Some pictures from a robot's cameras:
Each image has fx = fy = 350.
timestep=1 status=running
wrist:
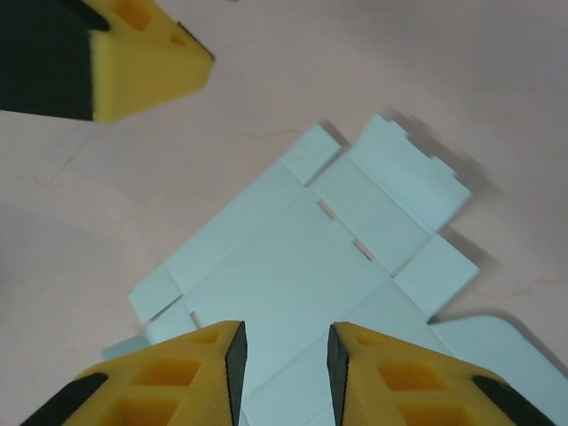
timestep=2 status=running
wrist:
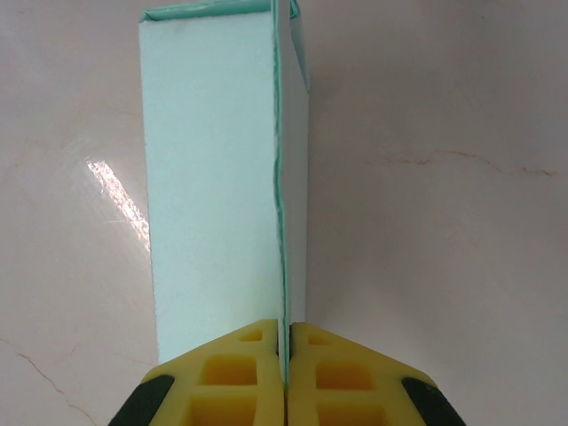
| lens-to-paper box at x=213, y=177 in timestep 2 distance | 9.3 cm. |
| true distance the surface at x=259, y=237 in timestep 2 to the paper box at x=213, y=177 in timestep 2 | 2.0 cm. |
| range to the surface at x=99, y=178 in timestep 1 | 39.9 cm. |
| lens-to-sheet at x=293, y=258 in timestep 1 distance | 28.3 cm. |
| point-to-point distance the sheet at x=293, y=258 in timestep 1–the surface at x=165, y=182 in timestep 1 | 16.4 cm. |
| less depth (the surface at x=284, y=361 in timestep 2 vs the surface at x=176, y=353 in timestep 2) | The surface at x=284, y=361 in timestep 2. |
